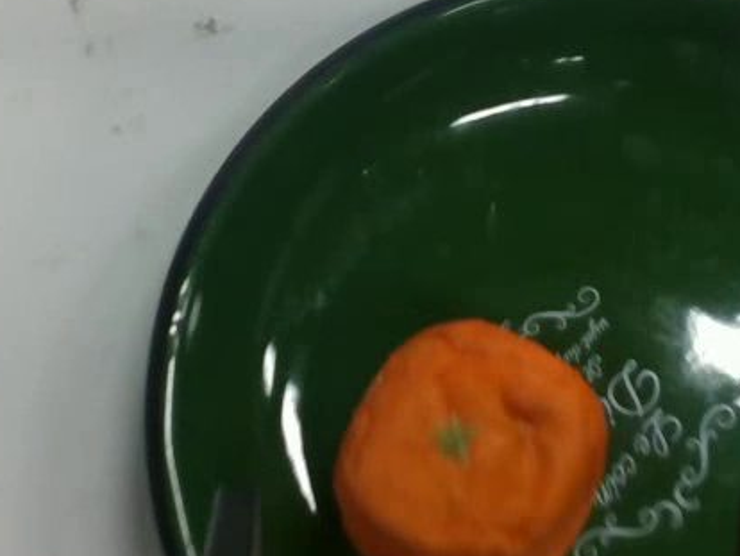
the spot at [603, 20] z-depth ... 12.0 in.
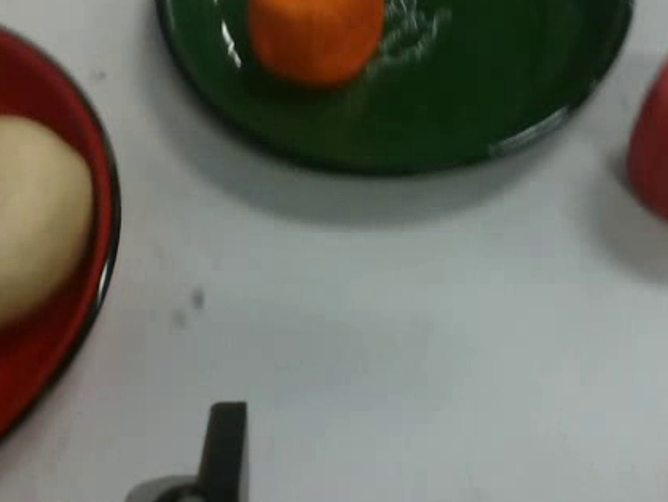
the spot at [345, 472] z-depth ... 15.0 in.
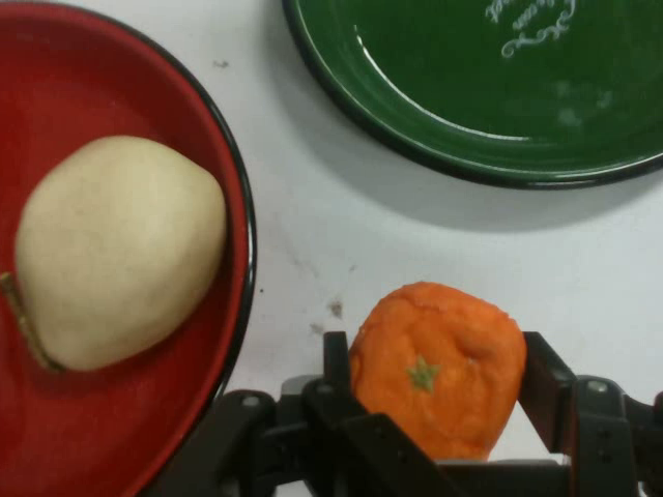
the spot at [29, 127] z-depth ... 11.8 in.
